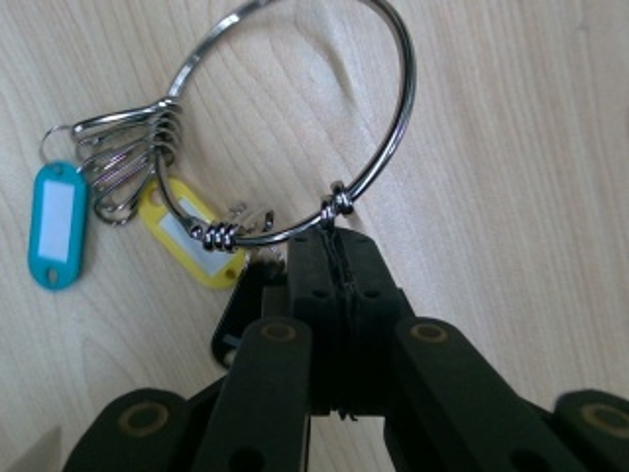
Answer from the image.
Operator: How much distance separates the camera from point (476,331)?
Robot: I'd say 17.3 centimeters.
Operator: how far point (553,162) from point (278,130)
Robot: Looks like 10.3 centimeters.
Operator: How much distance lies between point (374,109) and point (154,211), point to point?
Robot: ~8.8 centimeters
Operator: please estimate depth for point (374,109)
Robot: I'd say 15.6 centimeters.
Operator: What distance separates point (154,211) from the camera?
Robot: I'd say 15.1 centimeters.
